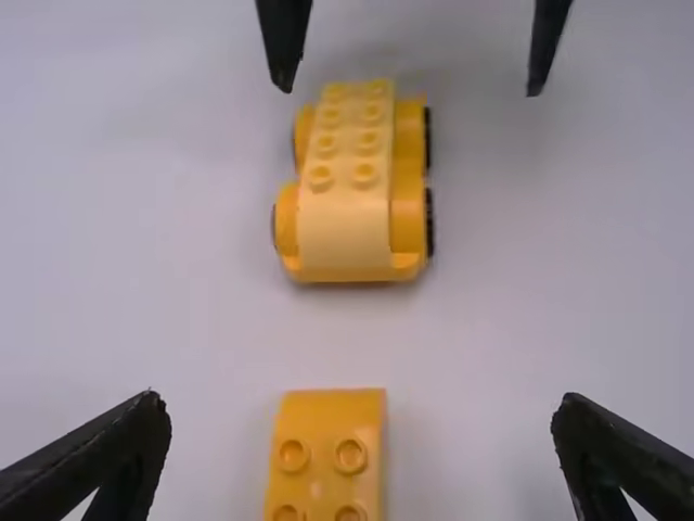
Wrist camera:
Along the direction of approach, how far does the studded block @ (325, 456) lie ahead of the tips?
11 millimeters.
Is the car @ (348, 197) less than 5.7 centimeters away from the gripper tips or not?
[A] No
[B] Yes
A
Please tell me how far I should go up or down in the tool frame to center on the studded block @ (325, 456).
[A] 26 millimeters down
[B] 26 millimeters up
A
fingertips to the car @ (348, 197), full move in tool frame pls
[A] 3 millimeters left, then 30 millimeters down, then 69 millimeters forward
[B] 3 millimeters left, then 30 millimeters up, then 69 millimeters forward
B
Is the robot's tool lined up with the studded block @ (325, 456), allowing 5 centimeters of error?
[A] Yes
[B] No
A
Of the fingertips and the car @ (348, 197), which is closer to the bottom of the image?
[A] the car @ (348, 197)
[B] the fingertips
B
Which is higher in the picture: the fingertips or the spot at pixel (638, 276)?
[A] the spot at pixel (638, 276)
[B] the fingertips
A
